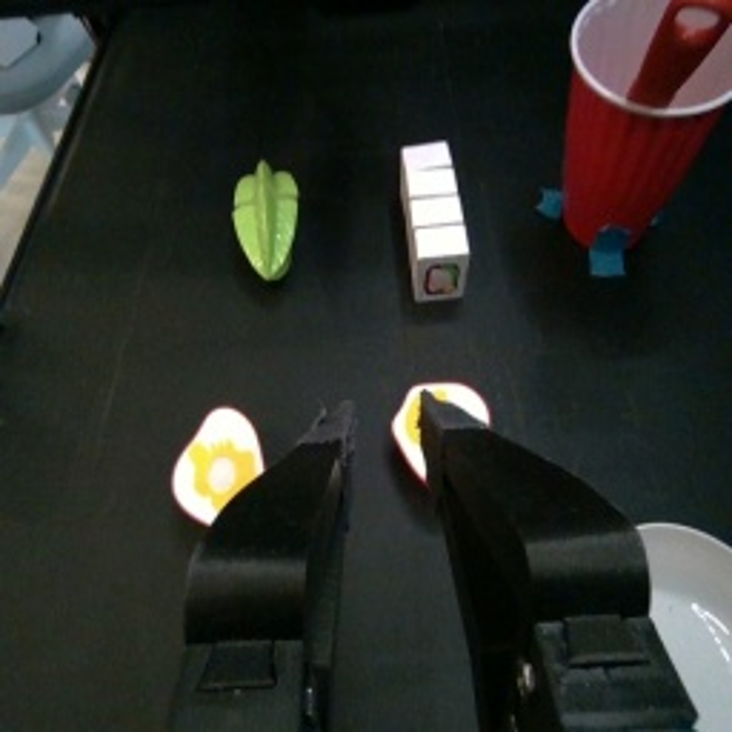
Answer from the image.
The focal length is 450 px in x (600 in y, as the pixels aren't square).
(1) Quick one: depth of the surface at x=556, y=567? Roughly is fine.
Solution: Approximately 7 cm.
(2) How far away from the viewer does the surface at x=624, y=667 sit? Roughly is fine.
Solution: Approximately 7 cm.
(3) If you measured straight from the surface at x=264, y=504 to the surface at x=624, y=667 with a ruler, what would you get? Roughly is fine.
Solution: Approximately 6 cm.
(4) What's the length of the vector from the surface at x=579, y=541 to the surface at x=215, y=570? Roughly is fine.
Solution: Approximately 6 cm.
